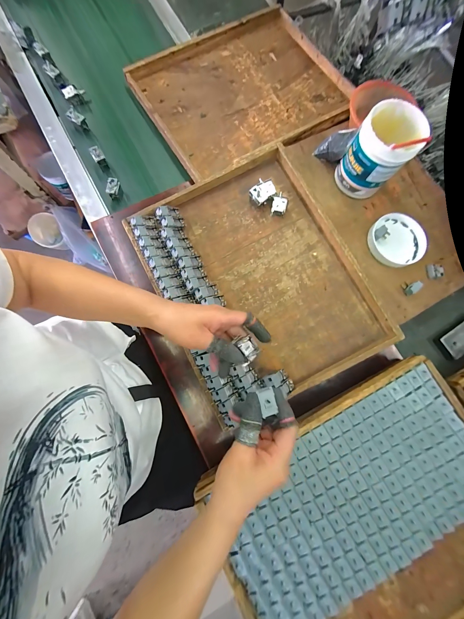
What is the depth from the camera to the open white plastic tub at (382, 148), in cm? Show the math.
Edges: (336, 185), (419, 108)
True span across the line of sight ~ 24.1 cm
Span in the image = sqrt((419 - 336)**2 + (185 - 108)**2) = 113 px
Focal length ~ 230 px
Distance = focal length * true span / span in the image = 230 * 24.1 / 113 = 49.1 cm
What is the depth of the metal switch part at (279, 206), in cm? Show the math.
Edges: (279, 193), (279, 215)
True span across the line of sight ~ 4.9 cm
Span in the image = 215 - 193 = 22 px
Distance = focal length * true span / span in the image = 230 * 4.9 / 22 = 51.2 cm
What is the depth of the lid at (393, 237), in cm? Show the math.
Edges: (366, 240), (427, 240)
True span across the line of sight ~ 14.1 cm
Span in the image = 427 - 366 = 61 px
Distance = focal length * true span / span in the image = 230 * 14.1 / 61 = 53.2 cm
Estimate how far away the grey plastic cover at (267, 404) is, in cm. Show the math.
Edges: (263, 387), (271, 416)
True span across the line of sight ~ 3.6 cm
Span in the image = sqrt((271 - 263)**2 + (416 - 387)**2) = 30 px
Distance = focal length * true span / span in the image = 230 * 3.6 / 30 = 27.6 cm
